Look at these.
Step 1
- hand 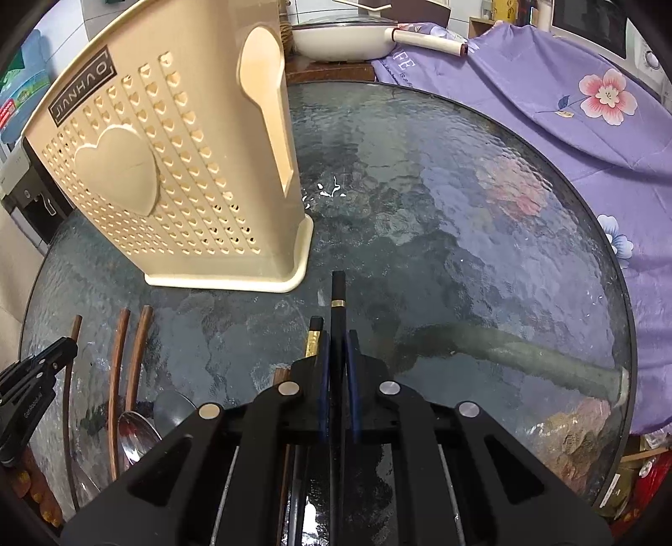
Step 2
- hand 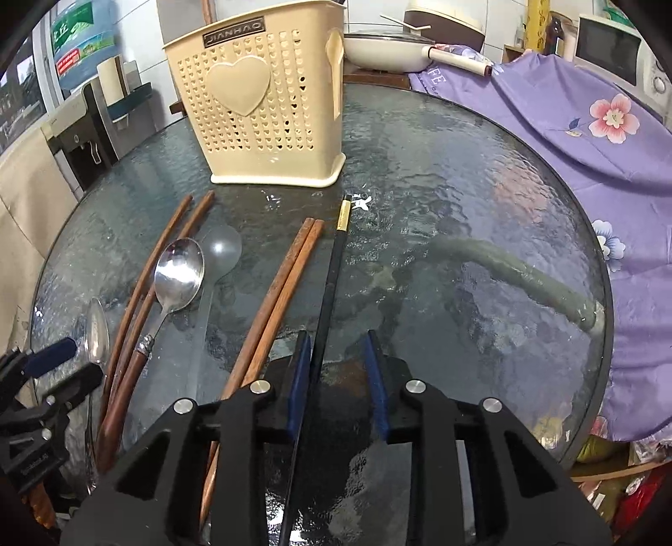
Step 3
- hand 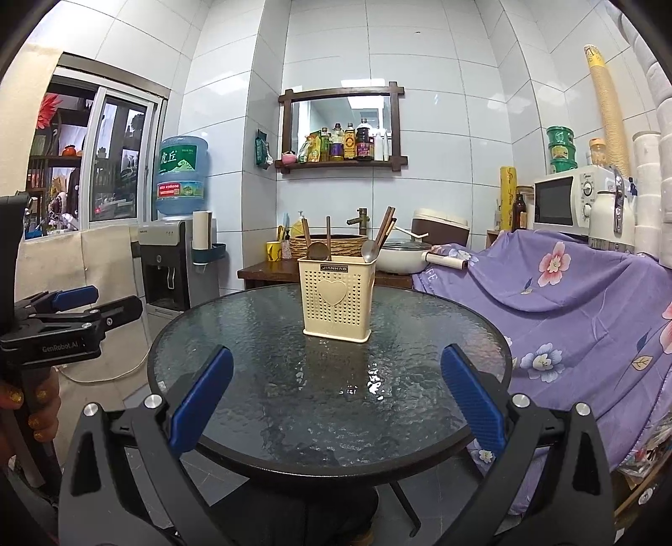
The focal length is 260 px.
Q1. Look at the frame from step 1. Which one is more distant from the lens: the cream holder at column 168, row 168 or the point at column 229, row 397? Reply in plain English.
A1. In terms of distance to the camera, between the cream holder at column 168, row 168 and the point at column 229, row 397 the larger belongs to the point at column 229, row 397.

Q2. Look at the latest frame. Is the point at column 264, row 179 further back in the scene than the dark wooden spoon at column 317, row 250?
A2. Yes.

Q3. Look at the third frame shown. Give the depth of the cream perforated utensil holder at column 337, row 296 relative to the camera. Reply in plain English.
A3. The image puts the cream perforated utensil holder at column 337, row 296 at a depth of 48.8 centimeters.

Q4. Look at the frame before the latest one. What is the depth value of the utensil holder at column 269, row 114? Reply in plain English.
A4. The camera is separated from the utensil holder at column 269, row 114 by 16.8 centimeters.

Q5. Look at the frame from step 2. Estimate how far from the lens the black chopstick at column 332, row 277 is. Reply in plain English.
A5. The black chopstick at column 332, row 277 appears at a camera distance of 16.0 centimeters.

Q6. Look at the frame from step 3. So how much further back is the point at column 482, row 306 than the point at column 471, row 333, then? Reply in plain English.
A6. Compared with the point at column 471, row 333, the point at column 482, row 306 is farther from the lens by 30.8 centimeters.

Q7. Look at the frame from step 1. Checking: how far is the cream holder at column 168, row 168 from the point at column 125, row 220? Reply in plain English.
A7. Measured point to point, the cream holder at column 168, row 168 and the point at column 125, row 220 are 6.2 centimeters apart.

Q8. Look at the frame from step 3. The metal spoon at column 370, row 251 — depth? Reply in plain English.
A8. Measured from the camera, the metal spoon at column 370, row 251 is 49.9 centimeters away.

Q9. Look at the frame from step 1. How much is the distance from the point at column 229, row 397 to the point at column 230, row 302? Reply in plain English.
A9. In the real scene, the point at column 229, row 397 and the point at column 230, row 302 are separated by 6.0 centimeters, point to point.

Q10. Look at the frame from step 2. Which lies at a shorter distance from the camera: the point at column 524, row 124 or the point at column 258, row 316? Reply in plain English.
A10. The nearer to the camera, of the point at column 524, row 124 and the point at column 258, row 316, is the point at column 258, row 316.

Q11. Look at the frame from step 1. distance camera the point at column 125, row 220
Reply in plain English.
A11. Seen from the camera, the point at column 125, row 220 lies at a depth of 10.8 centimeters.

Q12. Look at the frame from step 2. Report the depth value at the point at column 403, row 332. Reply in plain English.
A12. Along the camera's viewing axis, the point at column 403, row 332 is 13.8 centimeters out.

